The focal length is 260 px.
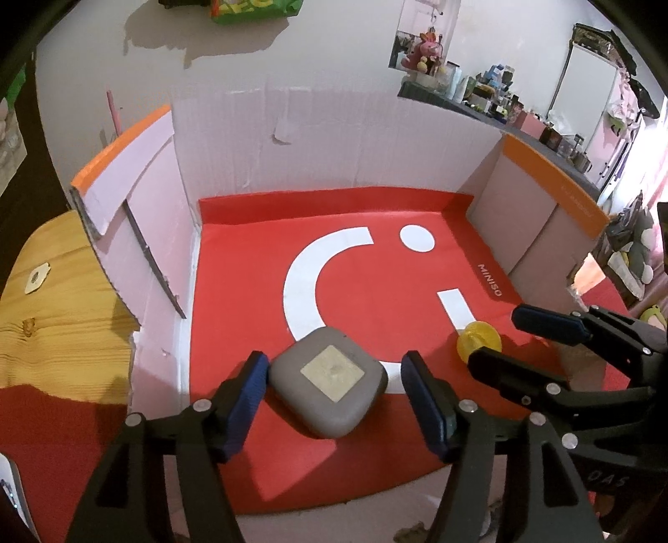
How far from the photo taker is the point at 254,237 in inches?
7.39

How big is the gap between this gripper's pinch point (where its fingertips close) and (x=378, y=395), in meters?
0.032

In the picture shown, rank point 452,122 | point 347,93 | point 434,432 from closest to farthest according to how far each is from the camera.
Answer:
1. point 434,432
2. point 347,93
3. point 452,122

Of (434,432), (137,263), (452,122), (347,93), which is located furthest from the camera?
(452,122)

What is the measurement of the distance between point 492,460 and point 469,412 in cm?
2.2

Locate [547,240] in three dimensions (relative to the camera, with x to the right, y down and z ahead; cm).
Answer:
(17.7, -4.1, 15.5)

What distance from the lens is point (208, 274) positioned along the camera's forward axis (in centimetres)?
16.4

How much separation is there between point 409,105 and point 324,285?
15.0 centimetres

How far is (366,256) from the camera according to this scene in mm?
191

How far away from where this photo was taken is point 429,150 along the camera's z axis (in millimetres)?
181

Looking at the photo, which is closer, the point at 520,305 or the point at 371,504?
the point at 371,504

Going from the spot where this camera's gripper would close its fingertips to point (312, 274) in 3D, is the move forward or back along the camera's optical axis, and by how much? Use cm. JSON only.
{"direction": "forward", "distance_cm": 4.4}

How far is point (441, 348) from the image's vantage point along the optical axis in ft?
0.495

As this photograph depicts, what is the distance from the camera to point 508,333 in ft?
0.525

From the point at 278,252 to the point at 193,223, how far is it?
7.5cm

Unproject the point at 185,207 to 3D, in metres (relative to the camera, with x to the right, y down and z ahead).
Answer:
(-0.109, -0.060, 0.158)

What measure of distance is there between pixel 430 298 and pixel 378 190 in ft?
0.329

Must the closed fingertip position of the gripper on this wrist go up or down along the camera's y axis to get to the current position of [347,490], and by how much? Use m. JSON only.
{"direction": "down", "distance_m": 0.060}

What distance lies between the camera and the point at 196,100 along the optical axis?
11.0 centimetres

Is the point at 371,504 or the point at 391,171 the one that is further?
the point at 391,171

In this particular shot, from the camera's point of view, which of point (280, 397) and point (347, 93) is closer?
point (280, 397)

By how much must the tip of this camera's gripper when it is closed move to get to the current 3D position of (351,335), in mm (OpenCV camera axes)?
(10, -7, 20)

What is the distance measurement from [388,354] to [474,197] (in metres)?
0.191

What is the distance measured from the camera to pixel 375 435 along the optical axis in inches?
4.47

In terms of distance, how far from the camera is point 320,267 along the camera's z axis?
178 millimetres

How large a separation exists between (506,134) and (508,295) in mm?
150

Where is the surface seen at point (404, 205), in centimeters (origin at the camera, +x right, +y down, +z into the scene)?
(6.5, -7.7, 22.1)
